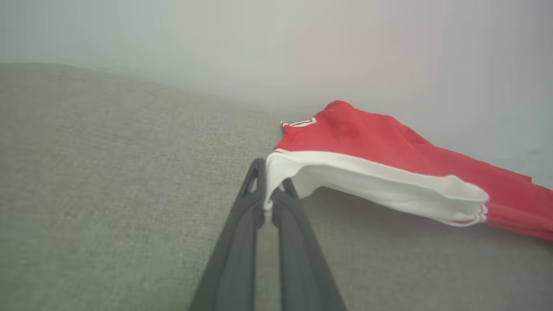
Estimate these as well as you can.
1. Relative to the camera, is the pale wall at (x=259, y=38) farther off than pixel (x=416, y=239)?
yep
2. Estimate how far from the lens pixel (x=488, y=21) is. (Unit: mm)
324
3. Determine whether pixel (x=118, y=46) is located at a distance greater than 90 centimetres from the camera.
nope
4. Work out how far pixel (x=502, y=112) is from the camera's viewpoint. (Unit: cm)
42.4
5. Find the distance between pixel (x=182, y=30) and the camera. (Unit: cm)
37.1
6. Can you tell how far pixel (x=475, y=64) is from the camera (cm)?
36.8
